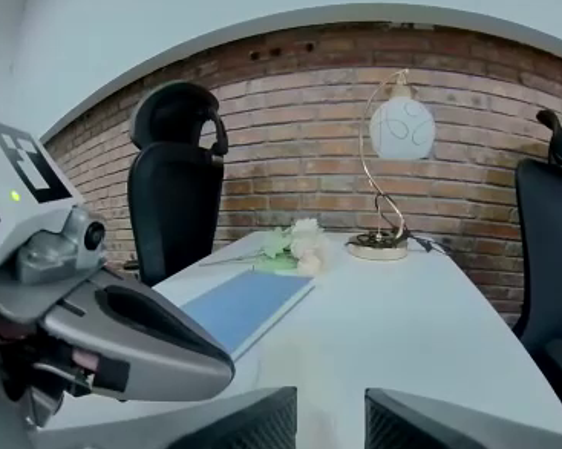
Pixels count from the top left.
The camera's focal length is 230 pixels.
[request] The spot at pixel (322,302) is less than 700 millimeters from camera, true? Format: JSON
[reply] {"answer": true}
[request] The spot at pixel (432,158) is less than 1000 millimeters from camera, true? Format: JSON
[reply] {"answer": true}
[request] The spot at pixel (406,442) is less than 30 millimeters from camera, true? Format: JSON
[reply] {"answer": false}
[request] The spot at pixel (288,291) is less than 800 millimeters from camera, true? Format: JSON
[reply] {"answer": true}
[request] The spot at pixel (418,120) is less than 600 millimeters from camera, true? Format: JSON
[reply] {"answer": true}
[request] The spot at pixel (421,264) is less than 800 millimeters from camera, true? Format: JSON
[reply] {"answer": true}
